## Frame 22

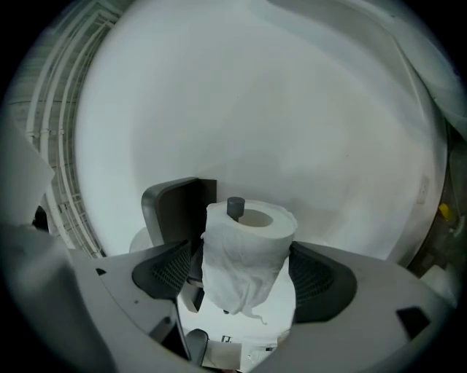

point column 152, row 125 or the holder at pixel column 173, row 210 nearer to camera The holder at pixel column 173, row 210 is in front.
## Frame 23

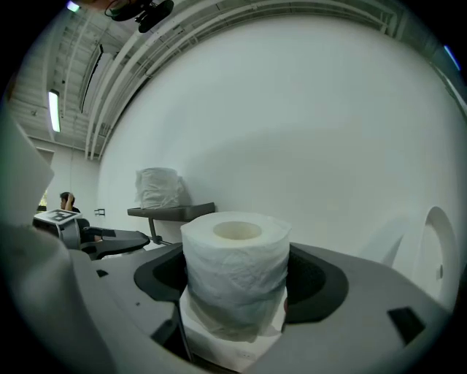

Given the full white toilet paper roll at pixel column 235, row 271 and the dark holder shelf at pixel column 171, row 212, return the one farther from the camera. The dark holder shelf lies farther out.
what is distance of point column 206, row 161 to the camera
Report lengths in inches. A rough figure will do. It's 11 inches away.
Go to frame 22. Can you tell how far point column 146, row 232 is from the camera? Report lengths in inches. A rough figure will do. It's roughly 7 inches from the lens.
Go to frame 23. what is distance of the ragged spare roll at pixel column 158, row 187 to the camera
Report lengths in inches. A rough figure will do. Approximately 9 inches.
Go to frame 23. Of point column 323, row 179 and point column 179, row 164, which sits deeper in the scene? Point column 179, row 164 is farther.
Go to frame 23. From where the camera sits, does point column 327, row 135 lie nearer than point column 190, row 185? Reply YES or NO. YES
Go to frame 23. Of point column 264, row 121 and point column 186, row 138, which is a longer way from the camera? Point column 186, row 138 is the more distant one.
